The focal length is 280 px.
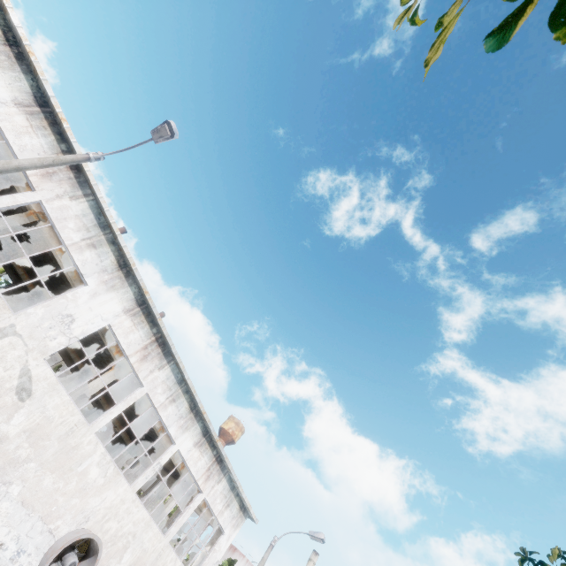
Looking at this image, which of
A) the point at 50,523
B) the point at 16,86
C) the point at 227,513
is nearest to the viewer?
the point at 16,86

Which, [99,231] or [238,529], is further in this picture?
[238,529]

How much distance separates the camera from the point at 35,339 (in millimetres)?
11094

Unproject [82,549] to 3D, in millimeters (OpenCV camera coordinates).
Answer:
(-14919, 19860, 21078)

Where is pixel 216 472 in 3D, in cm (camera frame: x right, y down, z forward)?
(-421, 1196, 1784)

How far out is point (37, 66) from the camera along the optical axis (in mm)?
10781

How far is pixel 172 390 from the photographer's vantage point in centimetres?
1552

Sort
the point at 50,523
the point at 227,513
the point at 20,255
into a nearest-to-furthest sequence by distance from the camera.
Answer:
the point at 50,523
the point at 227,513
the point at 20,255

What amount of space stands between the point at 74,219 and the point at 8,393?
7109 mm

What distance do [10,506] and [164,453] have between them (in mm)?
6188

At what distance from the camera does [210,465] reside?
17516mm

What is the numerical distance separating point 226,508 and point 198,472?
13.3 feet

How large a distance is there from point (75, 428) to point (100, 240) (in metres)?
8.22

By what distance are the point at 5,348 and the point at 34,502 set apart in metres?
6.23

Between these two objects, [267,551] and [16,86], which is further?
[267,551]

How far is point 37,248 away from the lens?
22.5 m

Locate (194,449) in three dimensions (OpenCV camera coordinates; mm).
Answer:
(-5211, 9775, 16594)

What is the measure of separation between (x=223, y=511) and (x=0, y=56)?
25210 mm

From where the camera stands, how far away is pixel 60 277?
22297mm

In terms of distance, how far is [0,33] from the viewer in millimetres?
10305

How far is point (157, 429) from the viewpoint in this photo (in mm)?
17891

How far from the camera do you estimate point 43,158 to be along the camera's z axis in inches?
307

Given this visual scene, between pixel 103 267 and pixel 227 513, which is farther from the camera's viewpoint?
pixel 227 513
